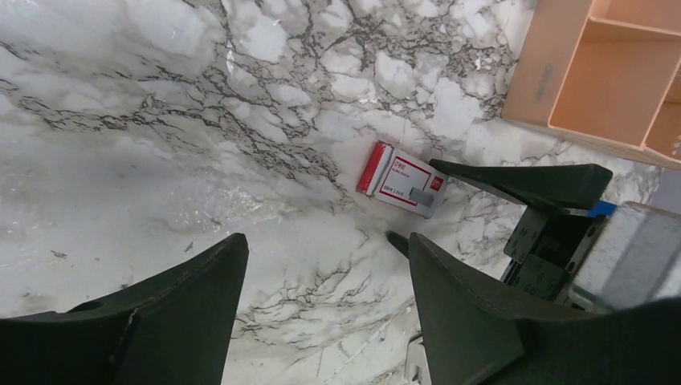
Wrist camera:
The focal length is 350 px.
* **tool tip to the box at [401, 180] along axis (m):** 0.081
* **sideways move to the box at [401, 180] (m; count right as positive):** 0.048
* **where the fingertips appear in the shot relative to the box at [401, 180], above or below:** below
